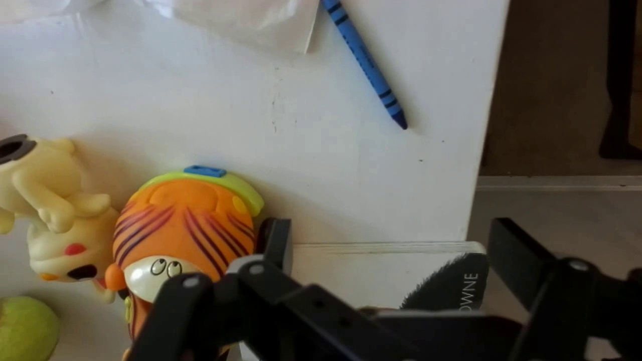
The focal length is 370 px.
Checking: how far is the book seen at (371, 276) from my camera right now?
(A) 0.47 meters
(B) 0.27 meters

B

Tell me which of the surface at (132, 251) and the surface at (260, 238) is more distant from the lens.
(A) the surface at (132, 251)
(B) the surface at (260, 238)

B

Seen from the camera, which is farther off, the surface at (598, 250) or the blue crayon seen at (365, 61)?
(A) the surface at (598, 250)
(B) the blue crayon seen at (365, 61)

A

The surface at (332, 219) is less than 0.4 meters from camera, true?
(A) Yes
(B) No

A

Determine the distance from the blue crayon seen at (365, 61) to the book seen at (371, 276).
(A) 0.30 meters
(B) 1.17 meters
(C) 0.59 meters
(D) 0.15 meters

D

